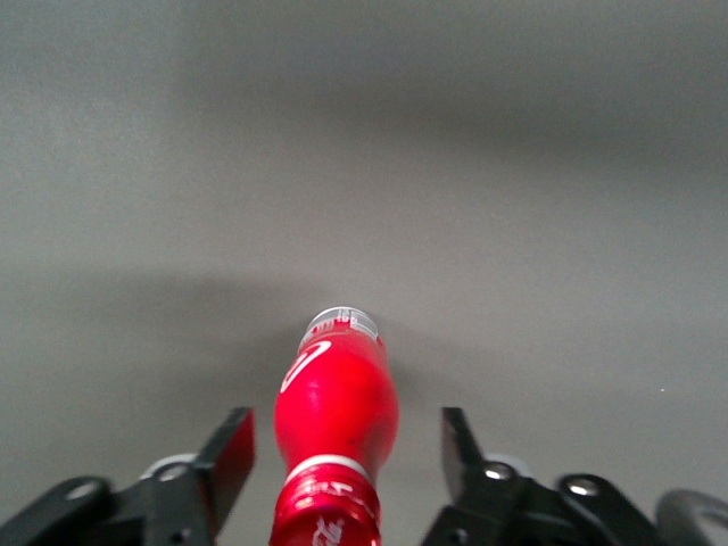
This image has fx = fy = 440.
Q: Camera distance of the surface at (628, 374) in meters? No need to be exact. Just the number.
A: 0.29
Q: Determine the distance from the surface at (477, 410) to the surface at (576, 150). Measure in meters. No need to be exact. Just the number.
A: 0.17
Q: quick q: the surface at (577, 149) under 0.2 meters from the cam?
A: no
